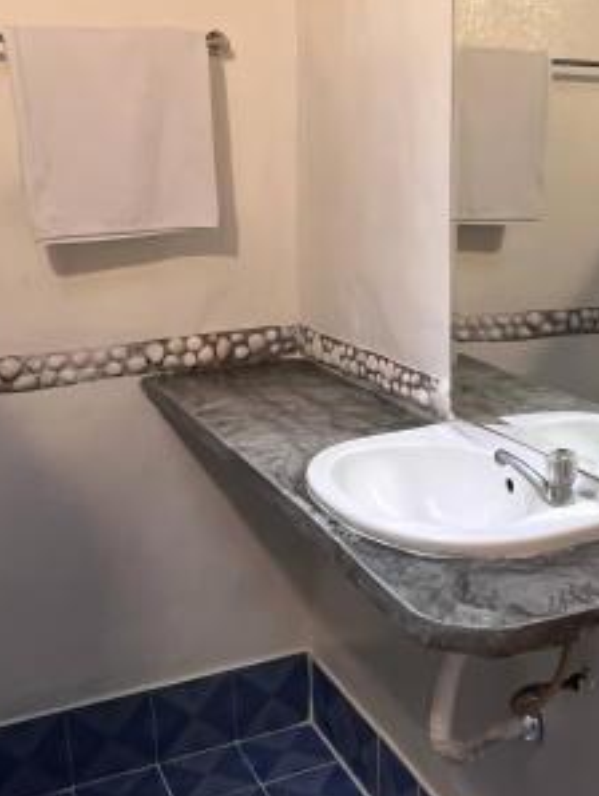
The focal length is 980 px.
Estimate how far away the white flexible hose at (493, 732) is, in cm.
133.5
